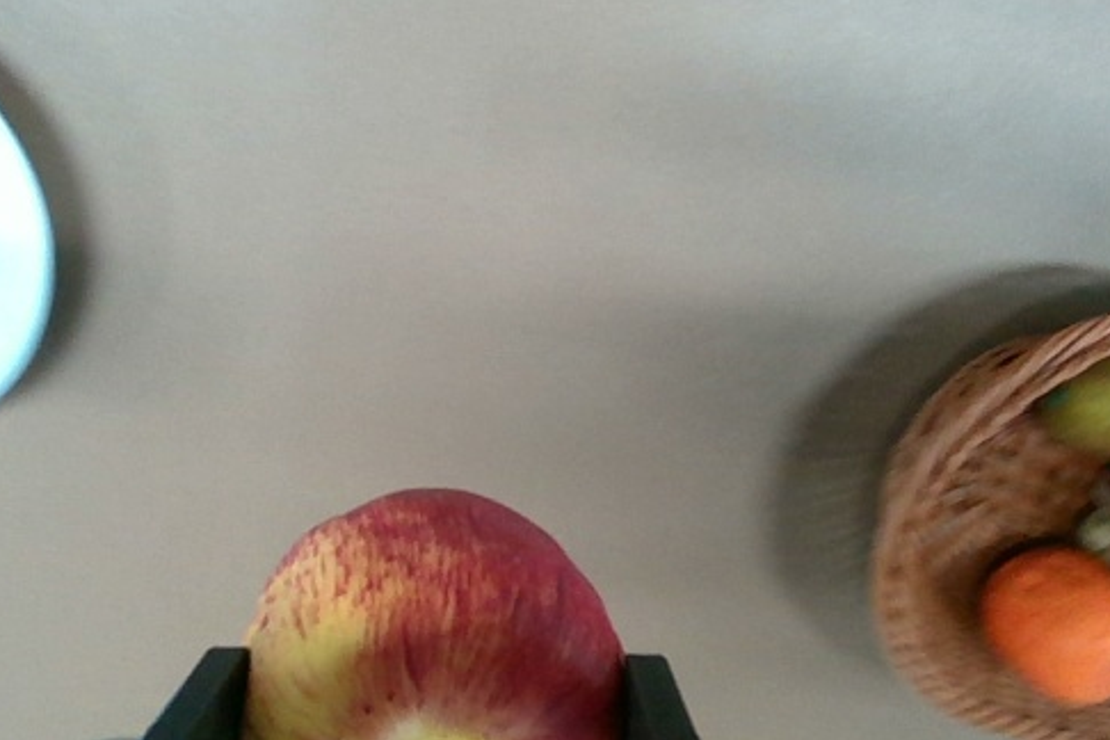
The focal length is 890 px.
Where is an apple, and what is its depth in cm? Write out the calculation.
Location: (430, 734)
Opposite edges: (247, 706), (620, 706)
Apparent span = 620 - 247 = 373 px
True span ≈ 6.0 cm
Depth = focal length × true span / apparent span = 890 × 6.0 / 373 = 14.3 cm
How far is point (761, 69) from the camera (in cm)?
37.9
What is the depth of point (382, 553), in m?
0.143
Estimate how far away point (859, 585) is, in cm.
48.8
